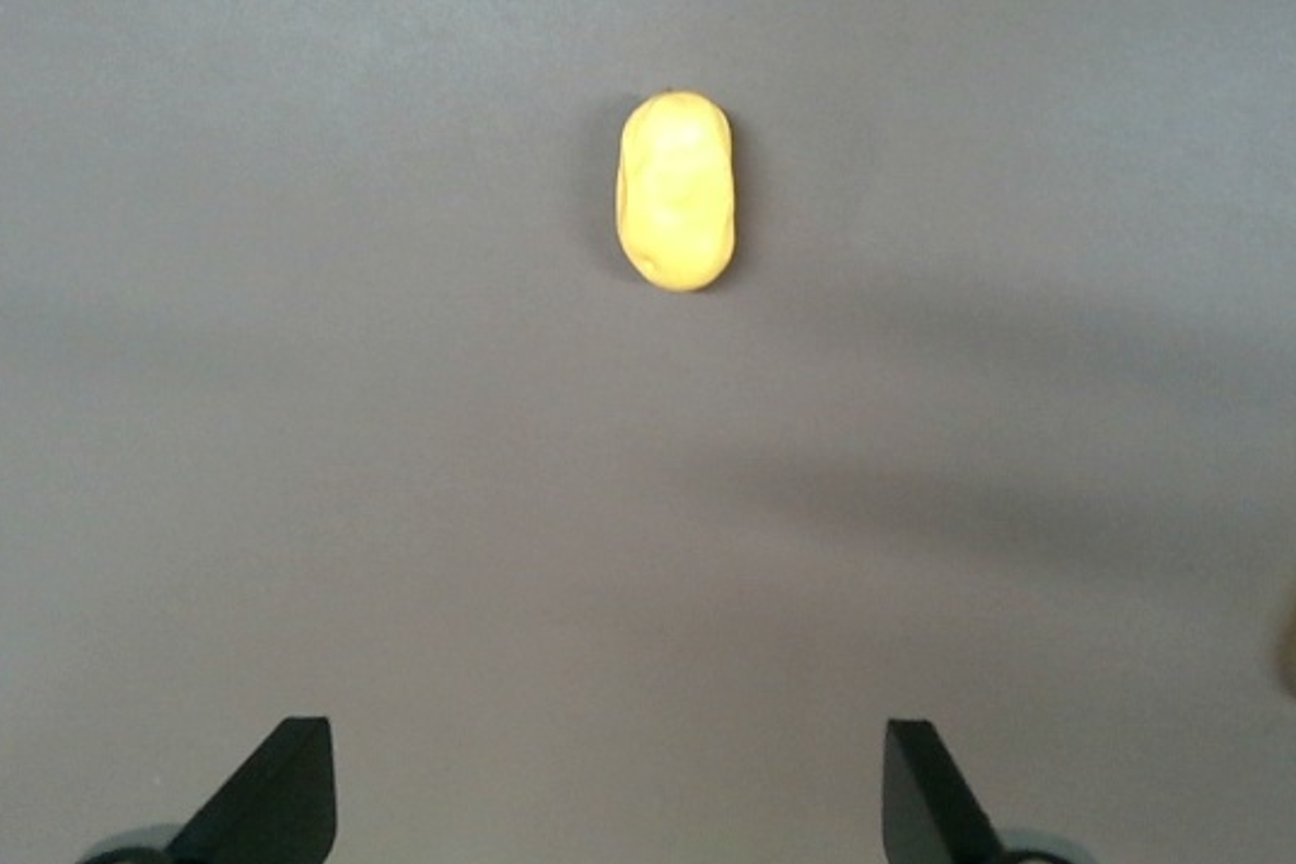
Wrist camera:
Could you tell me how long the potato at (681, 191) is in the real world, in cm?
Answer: 9.0
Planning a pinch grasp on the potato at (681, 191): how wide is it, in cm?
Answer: 5.4
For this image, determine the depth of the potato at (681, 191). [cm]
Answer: 41.1
